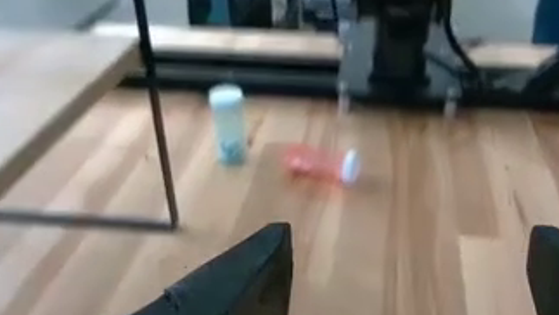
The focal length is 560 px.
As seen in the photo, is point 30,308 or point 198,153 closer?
point 30,308

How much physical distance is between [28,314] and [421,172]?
0.30 meters

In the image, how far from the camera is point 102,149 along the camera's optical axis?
0.52 metres

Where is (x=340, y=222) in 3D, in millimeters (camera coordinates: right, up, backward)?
(46, -48, -415)

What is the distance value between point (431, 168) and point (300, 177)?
11.2 centimetres

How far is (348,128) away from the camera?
532 millimetres

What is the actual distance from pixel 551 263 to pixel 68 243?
0.38 meters

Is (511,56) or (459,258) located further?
(511,56)

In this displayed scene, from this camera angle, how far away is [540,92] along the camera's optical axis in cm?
53.2

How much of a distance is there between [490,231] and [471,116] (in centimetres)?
17.8

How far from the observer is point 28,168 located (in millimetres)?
248

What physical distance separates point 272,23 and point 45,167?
1954 millimetres

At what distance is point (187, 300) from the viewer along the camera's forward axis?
7.5 centimetres

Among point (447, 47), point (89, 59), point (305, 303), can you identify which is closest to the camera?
point (89, 59)

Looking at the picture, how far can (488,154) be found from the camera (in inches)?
18.91

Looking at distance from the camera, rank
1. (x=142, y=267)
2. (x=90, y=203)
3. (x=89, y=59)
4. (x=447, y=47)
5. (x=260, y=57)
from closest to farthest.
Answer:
(x=89, y=59), (x=142, y=267), (x=90, y=203), (x=447, y=47), (x=260, y=57)

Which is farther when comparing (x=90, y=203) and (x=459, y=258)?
(x=90, y=203)

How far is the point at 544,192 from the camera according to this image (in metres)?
0.43

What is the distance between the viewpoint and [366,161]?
1.578ft

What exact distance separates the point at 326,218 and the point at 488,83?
24.9 cm

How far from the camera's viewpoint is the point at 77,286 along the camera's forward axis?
381 millimetres

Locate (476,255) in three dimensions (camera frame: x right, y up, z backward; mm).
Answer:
(138, -68, -375)

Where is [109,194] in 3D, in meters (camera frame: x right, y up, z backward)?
(-0.129, -0.029, -0.463)
